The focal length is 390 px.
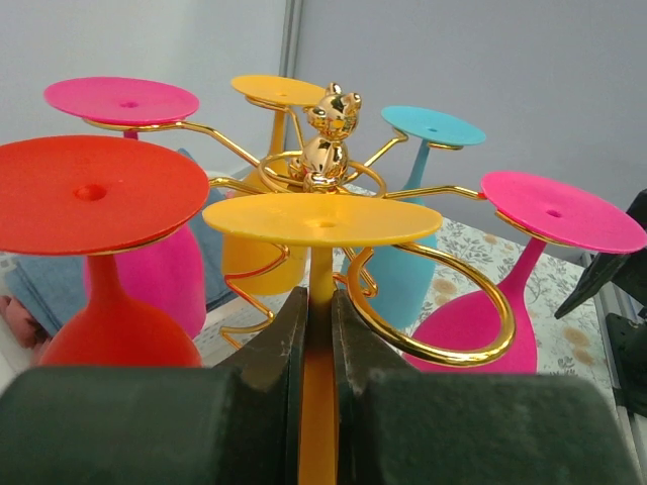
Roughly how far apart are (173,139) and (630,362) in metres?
0.767

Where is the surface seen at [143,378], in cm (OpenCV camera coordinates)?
(-1.6, 1.1, 3.4)

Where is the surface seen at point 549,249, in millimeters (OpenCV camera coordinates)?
(471, 3, 822)

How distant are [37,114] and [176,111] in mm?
351

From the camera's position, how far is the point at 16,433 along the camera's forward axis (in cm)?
3.1

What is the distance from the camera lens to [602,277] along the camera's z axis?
0.333 meters

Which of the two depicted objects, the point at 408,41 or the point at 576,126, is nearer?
the point at 576,126

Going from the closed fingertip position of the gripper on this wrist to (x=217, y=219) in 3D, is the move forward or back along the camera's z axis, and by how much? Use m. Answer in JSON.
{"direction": "back", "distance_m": 0.035}

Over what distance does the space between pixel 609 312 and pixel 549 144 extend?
324mm

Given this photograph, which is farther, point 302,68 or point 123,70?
point 302,68

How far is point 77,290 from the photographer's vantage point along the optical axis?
398mm

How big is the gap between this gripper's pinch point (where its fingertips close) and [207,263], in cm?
35.6

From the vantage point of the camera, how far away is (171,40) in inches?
22.77

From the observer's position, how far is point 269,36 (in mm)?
794

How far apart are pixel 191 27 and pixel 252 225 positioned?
622 millimetres

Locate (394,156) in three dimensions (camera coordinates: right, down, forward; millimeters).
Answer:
(154, -205, 878)

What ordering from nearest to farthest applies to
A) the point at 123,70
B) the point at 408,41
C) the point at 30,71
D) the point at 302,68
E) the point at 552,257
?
the point at 30,71, the point at 123,70, the point at 408,41, the point at 552,257, the point at 302,68

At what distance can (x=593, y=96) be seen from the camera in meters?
0.682

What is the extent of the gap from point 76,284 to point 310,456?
37.8cm

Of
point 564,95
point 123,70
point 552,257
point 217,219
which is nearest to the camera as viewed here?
point 217,219

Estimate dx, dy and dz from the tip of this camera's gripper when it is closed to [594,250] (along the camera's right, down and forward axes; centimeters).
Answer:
(11.2, -1.8, 0.7)

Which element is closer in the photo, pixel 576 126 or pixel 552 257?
pixel 576 126

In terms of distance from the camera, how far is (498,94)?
742mm

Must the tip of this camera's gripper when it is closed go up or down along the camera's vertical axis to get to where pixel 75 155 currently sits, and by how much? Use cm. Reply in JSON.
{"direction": "up", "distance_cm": 5.5}

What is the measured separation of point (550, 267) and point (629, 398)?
29.8 cm

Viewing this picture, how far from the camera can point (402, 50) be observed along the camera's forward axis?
777mm

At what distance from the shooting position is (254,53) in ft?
2.530
